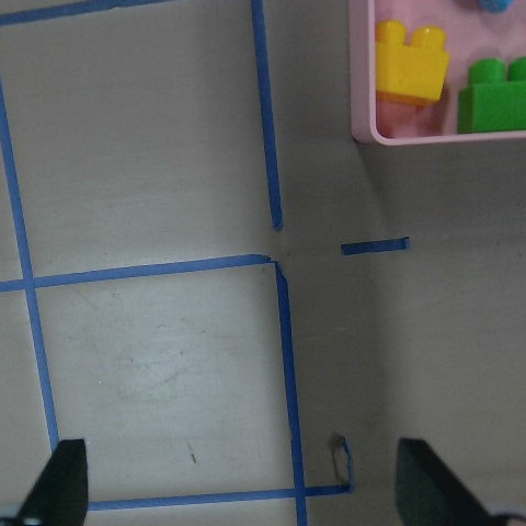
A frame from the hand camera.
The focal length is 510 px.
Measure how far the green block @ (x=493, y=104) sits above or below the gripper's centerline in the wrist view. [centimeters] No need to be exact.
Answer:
up 16
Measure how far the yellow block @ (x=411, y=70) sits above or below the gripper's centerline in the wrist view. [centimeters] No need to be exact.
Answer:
up 18
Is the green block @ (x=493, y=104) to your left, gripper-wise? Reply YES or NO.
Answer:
NO
